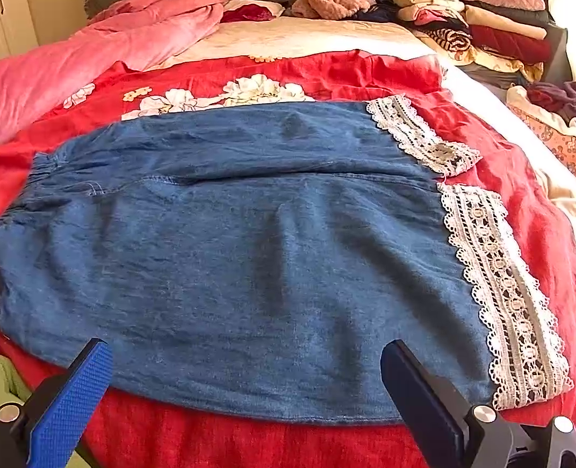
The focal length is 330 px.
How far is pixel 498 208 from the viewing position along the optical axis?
0.263 m

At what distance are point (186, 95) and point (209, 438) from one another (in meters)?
0.478

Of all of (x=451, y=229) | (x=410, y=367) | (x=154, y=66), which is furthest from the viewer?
(x=154, y=66)

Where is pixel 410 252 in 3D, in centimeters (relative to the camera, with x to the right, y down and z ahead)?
(9.1, 1.3, 23.3)

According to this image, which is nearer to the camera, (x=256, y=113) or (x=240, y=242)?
(x=240, y=242)

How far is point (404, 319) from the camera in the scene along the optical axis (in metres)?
0.196

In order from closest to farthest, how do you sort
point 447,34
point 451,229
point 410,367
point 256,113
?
1. point 410,367
2. point 451,229
3. point 256,113
4. point 447,34

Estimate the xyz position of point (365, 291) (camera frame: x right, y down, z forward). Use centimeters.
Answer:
(5.1, 3.7, 21.1)

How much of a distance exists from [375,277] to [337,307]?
0.038m

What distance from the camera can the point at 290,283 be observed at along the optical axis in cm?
21.2

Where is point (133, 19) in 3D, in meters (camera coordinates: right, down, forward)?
(-0.596, -0.898, 1.035)

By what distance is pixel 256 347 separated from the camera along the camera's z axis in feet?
0.601

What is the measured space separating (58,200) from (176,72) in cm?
44.8

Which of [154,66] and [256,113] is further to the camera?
[154,66]

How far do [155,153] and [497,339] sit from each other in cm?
36.6

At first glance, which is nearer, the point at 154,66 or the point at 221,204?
the point at 221,204

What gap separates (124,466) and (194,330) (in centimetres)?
10.9

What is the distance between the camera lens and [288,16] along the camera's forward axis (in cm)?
157.0

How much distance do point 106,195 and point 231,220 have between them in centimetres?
12.7

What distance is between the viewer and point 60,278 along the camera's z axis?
210 mm

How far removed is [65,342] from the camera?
17.5 cm

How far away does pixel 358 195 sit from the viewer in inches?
10.88

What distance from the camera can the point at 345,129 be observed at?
39.8 centimetres
